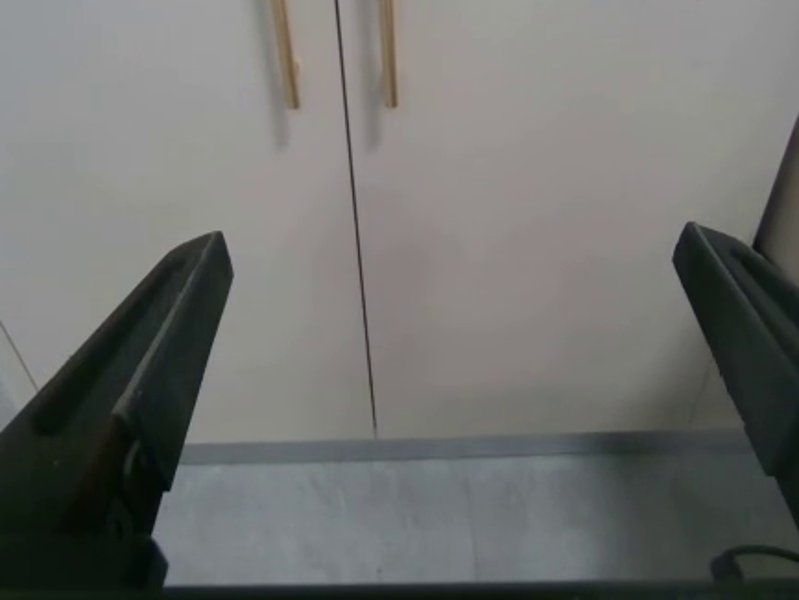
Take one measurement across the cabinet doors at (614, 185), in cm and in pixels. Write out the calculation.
Real size ≈ 39.9 cm
Edges: (357, 185), (770, 185)
Size in pixels = 770 - 357 = 413 px
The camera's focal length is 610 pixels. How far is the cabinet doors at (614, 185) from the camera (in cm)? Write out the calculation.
Depth = focal length * real size / size in pixels = 610 * 39.9 / 413 = 58.9 cm
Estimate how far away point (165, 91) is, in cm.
51.7
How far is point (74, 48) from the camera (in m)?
0.495
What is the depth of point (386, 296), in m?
0.659
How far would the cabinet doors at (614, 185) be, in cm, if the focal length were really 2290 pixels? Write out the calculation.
Depth = focal length * real size / size in pixels = 2290 * 39.9 / 413 = 221.2 cm
